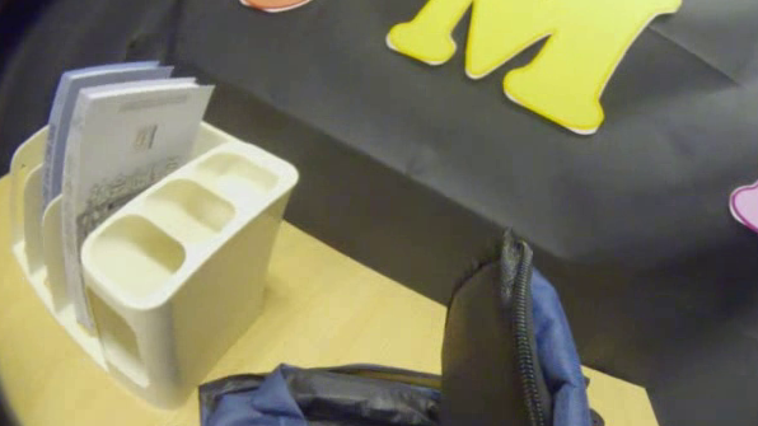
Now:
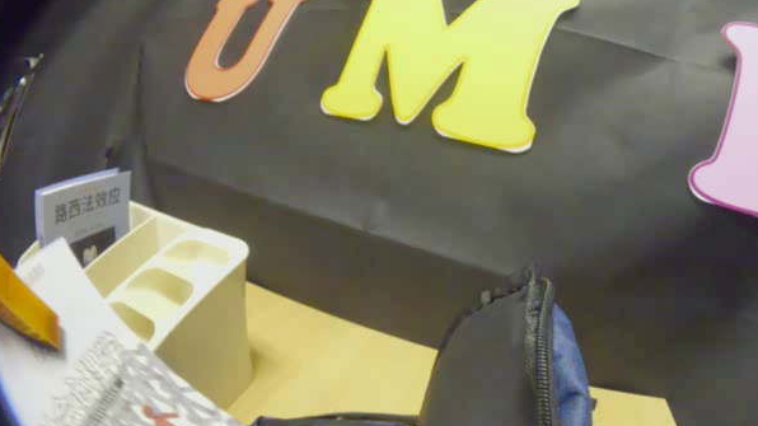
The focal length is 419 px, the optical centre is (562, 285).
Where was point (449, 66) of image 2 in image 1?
[535, 35]
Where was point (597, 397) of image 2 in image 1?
[586, 385]
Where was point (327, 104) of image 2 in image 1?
[394, 40]
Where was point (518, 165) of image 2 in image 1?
[578, 147]
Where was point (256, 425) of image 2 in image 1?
[278, 373]
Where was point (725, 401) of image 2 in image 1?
[698, 399]
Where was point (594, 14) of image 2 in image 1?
[685, 23]
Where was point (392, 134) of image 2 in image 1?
[458, 85]
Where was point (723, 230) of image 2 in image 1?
[743, 250]
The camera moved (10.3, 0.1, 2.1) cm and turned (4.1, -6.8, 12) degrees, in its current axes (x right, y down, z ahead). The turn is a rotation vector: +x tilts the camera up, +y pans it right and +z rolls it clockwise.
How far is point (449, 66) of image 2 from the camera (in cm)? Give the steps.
Match in image 1: (535, 35)
Lens distortion: too large to triangulate
Estimated depth ≈ 50.0 cm
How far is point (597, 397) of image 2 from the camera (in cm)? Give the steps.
Match in image 1: (586, 385)
Lens distortion: too large to triangulate
Estimated depth ≈ 63.4 cm
